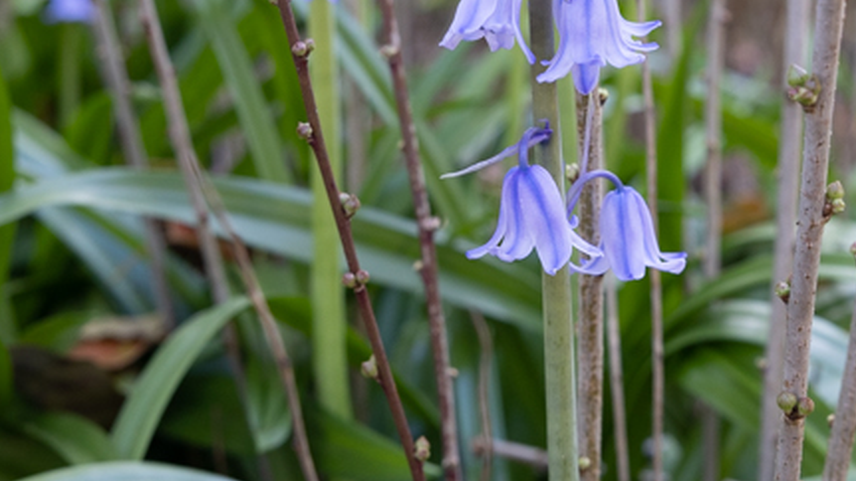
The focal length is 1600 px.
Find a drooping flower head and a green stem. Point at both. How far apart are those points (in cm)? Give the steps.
Drooping flower head: at (533, 215), depth ≈ 30.9 cm
Green stem: at (569, 438), depth ≈ 33.8 cm
Offset in the image plane ≈ 5.1 cm
Depth offset = 33.8 − 30.9 = 2.9 cm
Distance = √(offset in the image plane² + depth offset²) = √(5.1² + 2.9²) = 5.9 cm
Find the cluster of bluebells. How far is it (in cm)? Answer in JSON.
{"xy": [576, 22], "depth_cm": 30.2}
